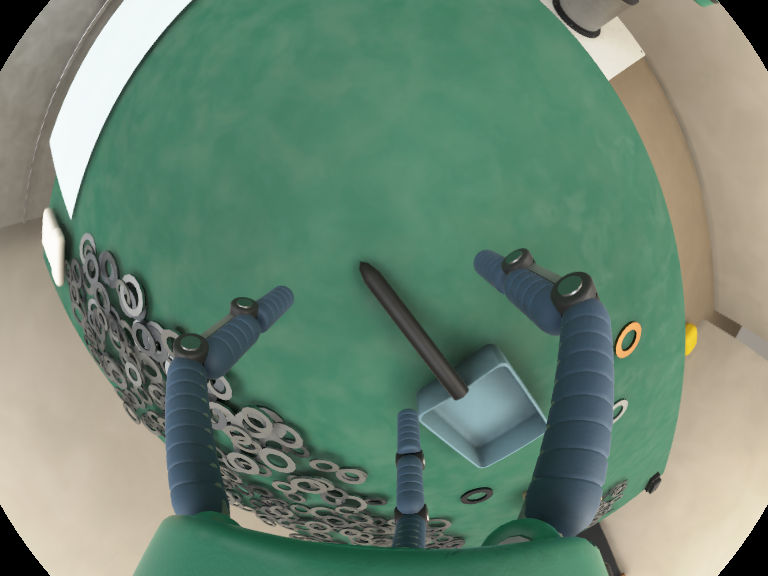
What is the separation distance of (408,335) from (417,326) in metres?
0.01

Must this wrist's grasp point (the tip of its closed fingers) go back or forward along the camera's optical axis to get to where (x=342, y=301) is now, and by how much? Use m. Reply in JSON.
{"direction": "forward", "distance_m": 0.074}

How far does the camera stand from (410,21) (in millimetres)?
153

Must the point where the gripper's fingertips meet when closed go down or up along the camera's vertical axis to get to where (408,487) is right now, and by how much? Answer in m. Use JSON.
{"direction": "down", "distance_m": 0.083}

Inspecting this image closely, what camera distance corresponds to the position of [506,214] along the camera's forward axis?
0.679ft

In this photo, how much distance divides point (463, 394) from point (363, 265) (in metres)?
0.14

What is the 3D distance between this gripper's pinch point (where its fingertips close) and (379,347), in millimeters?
92

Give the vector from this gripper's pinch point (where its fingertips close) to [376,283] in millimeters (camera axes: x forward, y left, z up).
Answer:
(48, 11, 32)

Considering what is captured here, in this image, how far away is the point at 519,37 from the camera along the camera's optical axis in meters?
0.15

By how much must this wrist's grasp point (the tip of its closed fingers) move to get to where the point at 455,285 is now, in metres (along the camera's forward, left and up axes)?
(0.064, -0.058, 0.031)

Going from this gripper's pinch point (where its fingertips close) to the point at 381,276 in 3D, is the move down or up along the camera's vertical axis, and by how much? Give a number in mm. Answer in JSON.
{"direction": "up", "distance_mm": 38}

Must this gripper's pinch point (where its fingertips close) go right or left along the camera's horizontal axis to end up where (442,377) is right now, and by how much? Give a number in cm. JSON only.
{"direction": "right", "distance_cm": 4.3}

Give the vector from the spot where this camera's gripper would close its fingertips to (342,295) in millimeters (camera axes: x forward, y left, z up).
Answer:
(72, 42, 22)

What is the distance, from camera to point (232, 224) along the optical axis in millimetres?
219

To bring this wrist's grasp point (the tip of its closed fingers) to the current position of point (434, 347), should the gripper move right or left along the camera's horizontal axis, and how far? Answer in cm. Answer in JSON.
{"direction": "right", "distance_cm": 3.6}

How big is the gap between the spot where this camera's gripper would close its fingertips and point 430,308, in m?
0.08

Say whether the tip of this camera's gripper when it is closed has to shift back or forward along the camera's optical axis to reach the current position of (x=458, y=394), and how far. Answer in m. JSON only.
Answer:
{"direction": "forward", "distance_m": 0.037}

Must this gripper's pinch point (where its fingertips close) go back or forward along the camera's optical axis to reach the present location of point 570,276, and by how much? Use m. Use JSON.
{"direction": "back", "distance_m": 0.097}

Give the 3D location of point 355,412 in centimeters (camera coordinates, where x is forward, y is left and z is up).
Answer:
(28.0, 3.3, -14.2)
